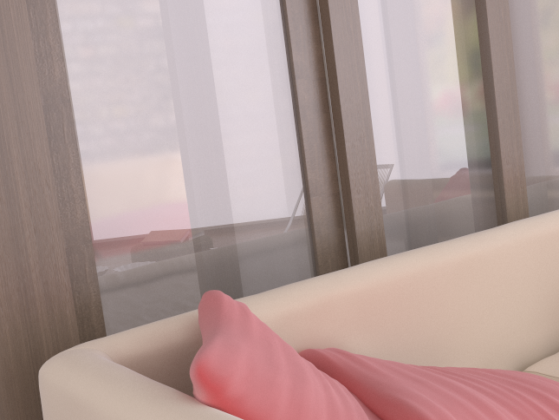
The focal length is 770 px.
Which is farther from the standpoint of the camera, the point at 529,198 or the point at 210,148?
the point at 529,198

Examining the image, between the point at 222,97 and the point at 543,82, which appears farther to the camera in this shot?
the point at 543,82

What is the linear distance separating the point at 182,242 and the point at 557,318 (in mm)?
986

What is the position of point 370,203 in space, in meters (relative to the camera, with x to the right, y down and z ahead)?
(0.24, -0.02, 2.03)

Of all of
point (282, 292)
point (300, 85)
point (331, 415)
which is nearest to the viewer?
point (331, 415)

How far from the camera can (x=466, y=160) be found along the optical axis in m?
2.27

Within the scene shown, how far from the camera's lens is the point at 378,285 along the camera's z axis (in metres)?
1.65

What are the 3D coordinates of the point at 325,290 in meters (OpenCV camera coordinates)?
(0.09, 0.16, 1.57)

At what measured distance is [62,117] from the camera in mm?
1576

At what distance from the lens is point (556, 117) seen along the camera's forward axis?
244cm

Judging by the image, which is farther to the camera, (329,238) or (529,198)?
(529,198)

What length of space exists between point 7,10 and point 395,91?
1077mm

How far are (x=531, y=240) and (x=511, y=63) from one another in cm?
60

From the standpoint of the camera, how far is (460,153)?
2253 mm

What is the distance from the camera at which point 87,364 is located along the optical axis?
3.88 ft

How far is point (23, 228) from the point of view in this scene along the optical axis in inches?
56.1

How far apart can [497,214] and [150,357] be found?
1.33 meters

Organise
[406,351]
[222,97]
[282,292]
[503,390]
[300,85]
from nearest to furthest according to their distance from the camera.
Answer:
[503,390] < [282,292] < [406,351] < [222,97] < [300,85]

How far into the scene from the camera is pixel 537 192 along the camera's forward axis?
239 cm

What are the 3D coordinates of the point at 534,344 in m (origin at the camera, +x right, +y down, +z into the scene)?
(0.63, 0.33, 1.96)

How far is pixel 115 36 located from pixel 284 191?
0.57 meters

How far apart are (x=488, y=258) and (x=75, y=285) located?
3.14 ft

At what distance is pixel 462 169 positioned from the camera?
2259 millimetres
